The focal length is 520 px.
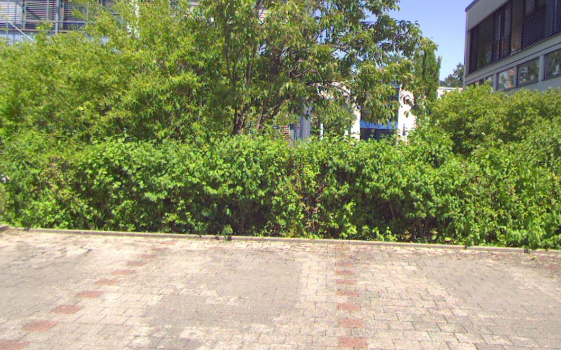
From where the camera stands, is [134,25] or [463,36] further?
[463,36]

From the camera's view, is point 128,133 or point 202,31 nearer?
point 128,133

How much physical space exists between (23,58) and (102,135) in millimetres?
2627

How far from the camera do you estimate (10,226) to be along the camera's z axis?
7.81 metres

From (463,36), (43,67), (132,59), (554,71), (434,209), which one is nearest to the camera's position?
(434,209)

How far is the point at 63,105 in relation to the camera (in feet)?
29.4

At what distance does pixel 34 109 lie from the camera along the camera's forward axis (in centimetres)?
979

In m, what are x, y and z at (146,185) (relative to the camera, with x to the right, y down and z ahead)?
(-1.97, 0.13, 7.77)

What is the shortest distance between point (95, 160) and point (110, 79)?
5.19ft

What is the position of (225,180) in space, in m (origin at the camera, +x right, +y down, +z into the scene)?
(-0.80, 0.07, 7.66)

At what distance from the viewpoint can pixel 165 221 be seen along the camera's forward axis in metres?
8.05

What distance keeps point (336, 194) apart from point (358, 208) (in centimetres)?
39

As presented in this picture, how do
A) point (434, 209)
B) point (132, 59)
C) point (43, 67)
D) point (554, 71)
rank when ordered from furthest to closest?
point (554, 71) > point (43, 67) > point (132, 59) > point (434, 209)

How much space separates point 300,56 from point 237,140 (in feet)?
12.5

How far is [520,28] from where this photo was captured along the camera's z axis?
2195 cm

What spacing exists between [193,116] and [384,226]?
12.1 ft

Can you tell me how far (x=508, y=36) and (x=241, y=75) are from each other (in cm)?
1795

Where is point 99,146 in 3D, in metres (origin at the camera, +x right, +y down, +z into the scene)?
(-2.71, -0.42, 7.87)

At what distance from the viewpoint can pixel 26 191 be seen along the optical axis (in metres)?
8.27

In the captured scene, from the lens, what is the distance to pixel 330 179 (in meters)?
7.73

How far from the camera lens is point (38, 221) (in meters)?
8.10

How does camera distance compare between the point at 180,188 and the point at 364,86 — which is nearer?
the point at 180,188

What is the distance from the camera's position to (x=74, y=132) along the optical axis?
917 centimetres
